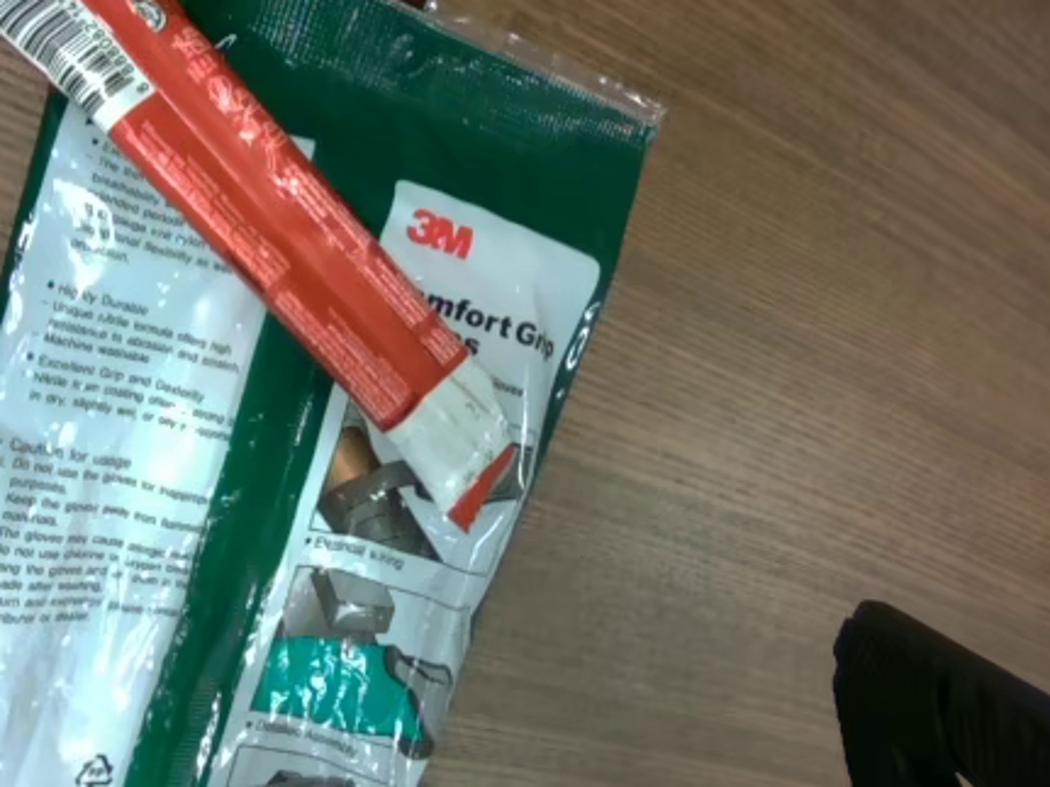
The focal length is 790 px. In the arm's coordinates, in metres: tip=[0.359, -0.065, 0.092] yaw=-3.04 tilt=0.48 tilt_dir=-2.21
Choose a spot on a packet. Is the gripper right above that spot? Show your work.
Packet: pixel (205, 556)
Going straight down, the gripper lands at: (286, 479)
Gap right in the picture ≈ -0.019 m
Gap up in the picture ≈ -0.017 m
Picture right, in the arm's axes = (cos(yaw), sin(yaw)) = (cos(-3.04), sin(-3.04)) = (-0.995, -0.101)
Picture up, in the arm's axes = (-sin(yaw), cos(yaw)) = (0.101, -0.995)
Move = gap right · picture right + gap up · picture up = -0.019 · (-0.995, -0.101) + (-0.017) · (0.101, -0.995) = (0.017, 0.019) m
New position = tip + move = (0.359, -0.065) + (0.017, 0.019) = (0.376, -0.046) m
Length of the move = √(0.017² + 0.019²) = 0.025 m
Lined up (within 0.02 m)? 0.025 ≥ 0.02, so no
